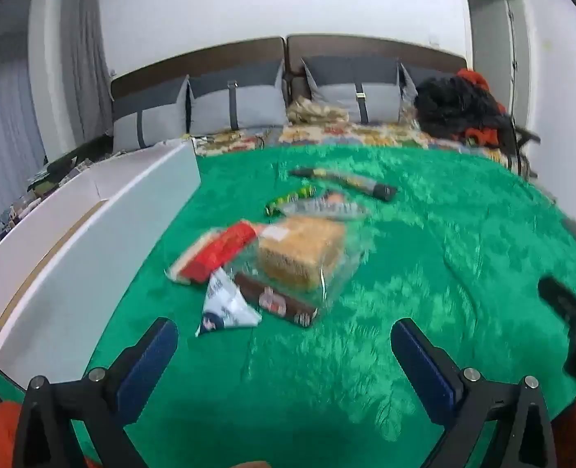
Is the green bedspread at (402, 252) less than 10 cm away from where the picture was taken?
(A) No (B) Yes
A
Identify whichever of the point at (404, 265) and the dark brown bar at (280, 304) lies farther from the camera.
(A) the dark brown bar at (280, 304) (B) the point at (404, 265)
B
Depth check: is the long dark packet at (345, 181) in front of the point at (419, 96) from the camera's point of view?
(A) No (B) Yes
B
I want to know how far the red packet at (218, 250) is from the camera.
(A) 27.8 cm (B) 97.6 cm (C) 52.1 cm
A
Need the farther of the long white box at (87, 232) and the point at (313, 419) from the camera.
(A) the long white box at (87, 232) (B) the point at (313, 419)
A
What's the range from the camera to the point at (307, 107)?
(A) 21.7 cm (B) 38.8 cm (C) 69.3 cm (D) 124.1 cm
D
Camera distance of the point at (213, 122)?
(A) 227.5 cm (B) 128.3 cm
B
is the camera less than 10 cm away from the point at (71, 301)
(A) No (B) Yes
A
